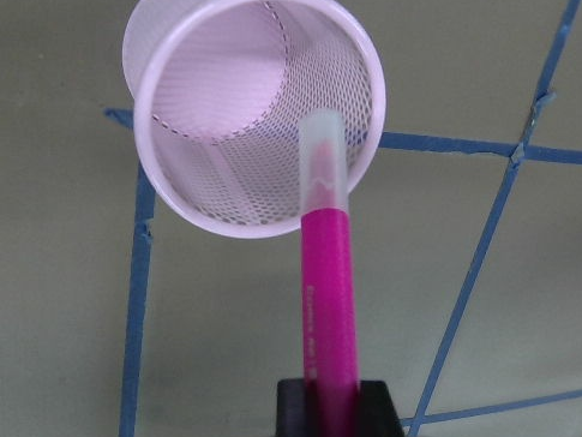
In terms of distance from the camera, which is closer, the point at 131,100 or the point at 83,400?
the point at 131,100

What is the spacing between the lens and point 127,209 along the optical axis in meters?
0.295

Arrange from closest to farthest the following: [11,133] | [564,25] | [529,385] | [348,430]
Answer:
[348,430] → [11,133] → [564,25] → [529,385]

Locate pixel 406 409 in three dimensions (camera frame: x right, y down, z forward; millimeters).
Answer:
(95, 158, 463)

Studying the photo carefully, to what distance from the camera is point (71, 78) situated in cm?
25.5

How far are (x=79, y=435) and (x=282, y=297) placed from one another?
15.7 cm

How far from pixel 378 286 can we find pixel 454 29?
0.172 metres

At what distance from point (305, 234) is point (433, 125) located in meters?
0.193

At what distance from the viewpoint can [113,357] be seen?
338 millimetres

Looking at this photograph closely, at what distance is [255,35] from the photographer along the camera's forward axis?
268 mm

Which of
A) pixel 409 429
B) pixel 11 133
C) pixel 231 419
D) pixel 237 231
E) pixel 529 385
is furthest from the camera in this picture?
pixel 529 385

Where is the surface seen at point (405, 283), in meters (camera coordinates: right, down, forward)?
(0.080, 0.046, 0.392)

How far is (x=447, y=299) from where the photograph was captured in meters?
0.414

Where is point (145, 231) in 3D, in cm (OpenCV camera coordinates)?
(-7.9, 0.7, 30.5)

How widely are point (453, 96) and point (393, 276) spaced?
0.127m

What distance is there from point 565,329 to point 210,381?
1.027 feet

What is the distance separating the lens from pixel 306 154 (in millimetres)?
187

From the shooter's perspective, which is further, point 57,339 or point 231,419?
point 231,419

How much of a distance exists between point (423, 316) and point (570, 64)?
19.8cm

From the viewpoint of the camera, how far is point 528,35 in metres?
0.329

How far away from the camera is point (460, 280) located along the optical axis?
41.0 cm

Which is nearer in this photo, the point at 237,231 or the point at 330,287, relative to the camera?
the point at 330,287

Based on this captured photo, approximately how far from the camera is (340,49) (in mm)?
209
